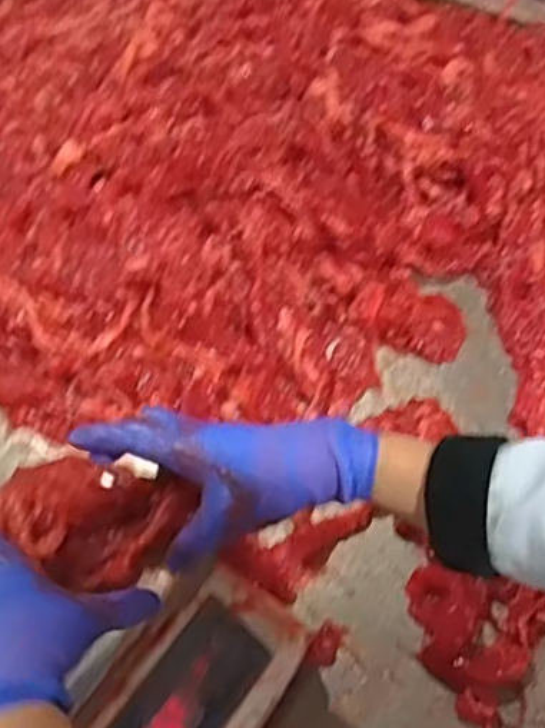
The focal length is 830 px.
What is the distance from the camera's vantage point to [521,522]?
41.7 centimetres

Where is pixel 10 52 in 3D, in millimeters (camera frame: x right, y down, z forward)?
(-275, -333, 1016)

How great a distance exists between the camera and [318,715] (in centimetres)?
59.9

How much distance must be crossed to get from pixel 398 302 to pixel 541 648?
350mm

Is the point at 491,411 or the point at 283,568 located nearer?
the point at 283,568

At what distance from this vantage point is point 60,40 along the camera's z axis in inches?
38.56

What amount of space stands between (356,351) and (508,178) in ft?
0.813

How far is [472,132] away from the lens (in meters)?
0.843

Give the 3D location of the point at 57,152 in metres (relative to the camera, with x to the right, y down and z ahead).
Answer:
(-0.199, -0.198, 0.877)

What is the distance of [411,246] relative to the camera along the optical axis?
83.3cm

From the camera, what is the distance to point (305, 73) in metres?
0.865

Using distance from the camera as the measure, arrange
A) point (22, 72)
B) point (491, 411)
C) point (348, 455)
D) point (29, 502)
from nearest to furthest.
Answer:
1. point (348, 455)
2. point (29, 502)
3. point (491, 411)
4. point (22, 72)

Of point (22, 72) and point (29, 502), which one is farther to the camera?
point (22, 72)

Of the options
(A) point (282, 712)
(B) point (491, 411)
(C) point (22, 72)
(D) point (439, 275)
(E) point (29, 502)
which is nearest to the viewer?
(E) point (29, 502)

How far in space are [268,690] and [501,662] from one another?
0.171 meters

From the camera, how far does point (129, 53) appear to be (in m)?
0.899

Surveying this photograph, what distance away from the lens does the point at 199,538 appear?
490 millimetres

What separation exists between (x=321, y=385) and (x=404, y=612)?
22.9cm

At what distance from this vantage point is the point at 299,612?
0.645m

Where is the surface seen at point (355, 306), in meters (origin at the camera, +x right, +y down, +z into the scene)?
(0.083, -0.053, 0.813)

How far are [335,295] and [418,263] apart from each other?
0.093 m

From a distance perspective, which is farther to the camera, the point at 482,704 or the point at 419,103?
the point at 419,103

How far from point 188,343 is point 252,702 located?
334 mm
